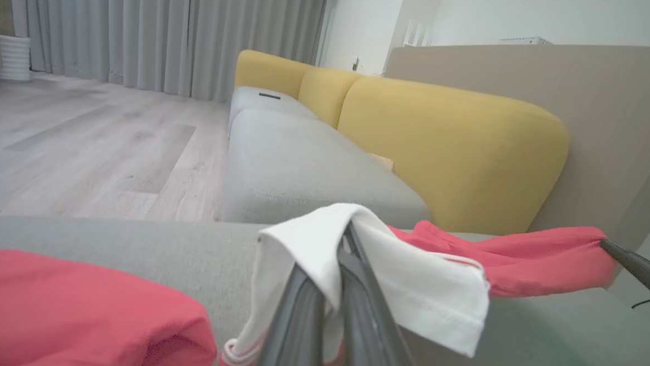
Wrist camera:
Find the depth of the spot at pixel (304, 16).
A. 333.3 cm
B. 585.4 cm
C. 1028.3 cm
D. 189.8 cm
A. 333.3 cm
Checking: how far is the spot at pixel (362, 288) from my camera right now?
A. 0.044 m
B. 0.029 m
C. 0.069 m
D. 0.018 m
C. 0.069 m
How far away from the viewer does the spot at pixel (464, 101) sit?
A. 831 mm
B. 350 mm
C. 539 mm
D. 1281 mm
A. 831 mm
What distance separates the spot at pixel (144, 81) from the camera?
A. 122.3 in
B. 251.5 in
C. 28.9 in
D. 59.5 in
A. 122.3 in
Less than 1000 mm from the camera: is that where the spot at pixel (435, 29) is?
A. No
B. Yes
A. No
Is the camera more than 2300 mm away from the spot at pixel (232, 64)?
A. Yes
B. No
A. Yes
